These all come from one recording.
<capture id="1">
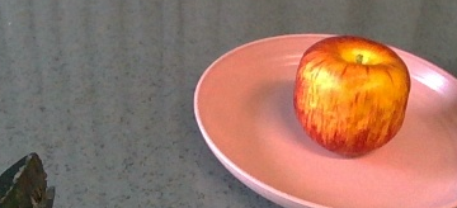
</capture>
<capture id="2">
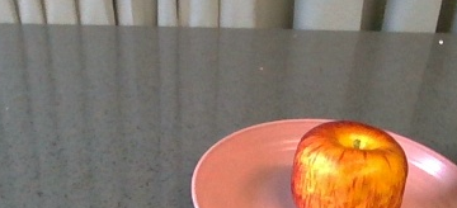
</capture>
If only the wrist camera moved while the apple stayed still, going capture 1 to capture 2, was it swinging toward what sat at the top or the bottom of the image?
The top
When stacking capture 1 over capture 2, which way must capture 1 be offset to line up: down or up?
Down
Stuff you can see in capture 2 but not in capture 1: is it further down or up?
Up
